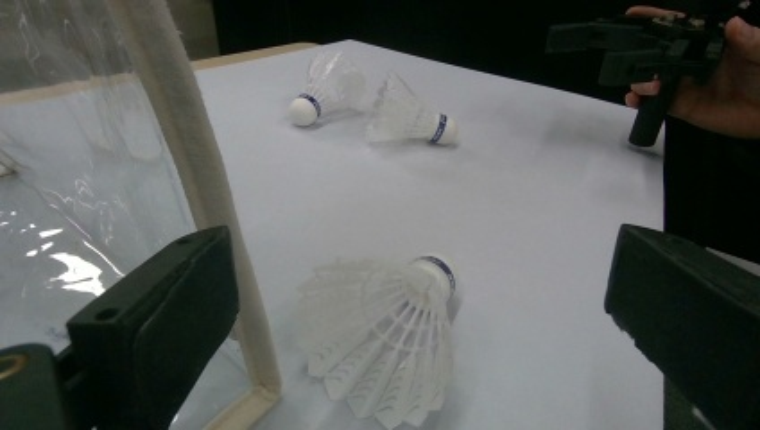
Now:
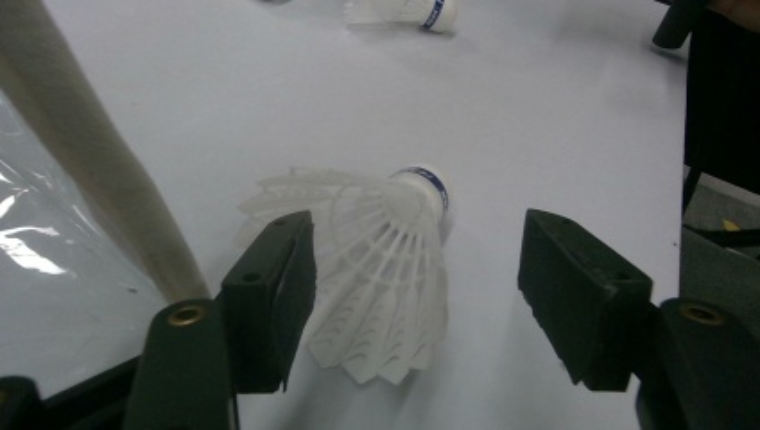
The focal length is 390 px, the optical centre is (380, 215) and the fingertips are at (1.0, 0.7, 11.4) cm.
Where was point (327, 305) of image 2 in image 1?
[359, 368]
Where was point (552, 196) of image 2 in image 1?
[546, 275]
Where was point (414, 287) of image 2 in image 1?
[430, 351]
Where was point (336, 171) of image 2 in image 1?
[368, 259]
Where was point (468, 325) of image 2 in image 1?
[479, 383]
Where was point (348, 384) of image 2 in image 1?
out of view
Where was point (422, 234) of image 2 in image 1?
[434, 309]
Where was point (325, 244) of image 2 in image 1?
[357, 318]
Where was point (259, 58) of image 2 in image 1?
[299, 172]
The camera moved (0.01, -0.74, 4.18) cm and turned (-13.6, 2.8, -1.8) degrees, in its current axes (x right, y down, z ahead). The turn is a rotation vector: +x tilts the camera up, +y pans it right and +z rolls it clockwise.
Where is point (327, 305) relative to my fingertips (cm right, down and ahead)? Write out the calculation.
Match in image 1: (359, 368)
Lens distortion: small
Corrected for the turn = (359, 368) rotated by (13.6, -2.8, 1.8) degrees = (338, 268)
Disparity in y = 268 − 305 = -37 px
Pixels from centre = 268 − 215 = 53 px
Depth = (focal length × move down − pixels from centre × move ahead) ÷ disparity = (390 × (-0.74) − 53 × 4.18) ÷ (-37) = (-288.6 − 221.54) ÷ (-37) = -510.14 ÷ (-37) = 13.8 cm
Right of the camera = (x − centre x) × depth ÷ focal length = (327 − 380) × 13.8 ÷ 390 = -1.9 cm
Down from the camera = (y − centre y) × depth ÷ focal length = (305 − 215) × 13.8 ÷ 390 = 3.2 cm
From the fingertips = (right, down, depth) − fingertips = (-1.9, 3.2, 13.8) − (1.0, 0.7, 11.4) = (-2.9, 2.5, 2.4) cm
If I closed now, would that point be between the fingertips? no
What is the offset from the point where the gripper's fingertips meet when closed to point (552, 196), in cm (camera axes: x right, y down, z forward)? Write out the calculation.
Match in image 1: (546, 275)
Lens distortion: small
Corrected for the turn = (546, 275) rotated by (13.6, -2.8, 1.8) degrees = (522, 186)
Disparity in x = 522 − 552 = -30 px
Pixels from centre = 522 − 380 = 142 px
Depth = (focal length × move right − pixels from centre × move ahead) ÷ disparity = (390 × 0.01 − 142 × 4.18) ÷ (-30) = (3.9 − 593.56) ÷ (-30) = -589.66 ÷ (-30) = 19.7 cm
Right of the camera = (x − centre x) × depth ÷ focal length = (552 − 380) × 19.7 ÷ 390 = 8.7 cm
Down from the camera = (y − centre y) × depth ÷ focal length = (196 − 215) × 19.7 ÷ 390 = -1.0 cm
From the fingertips = (right, down, depth) − fingertips = (8.7, -1.0, 19.7) − (1.0, 0.7, 11.4) = (7.7, -1.7, 8.3) cm
If I closed now, would that point be between the fingertips? no
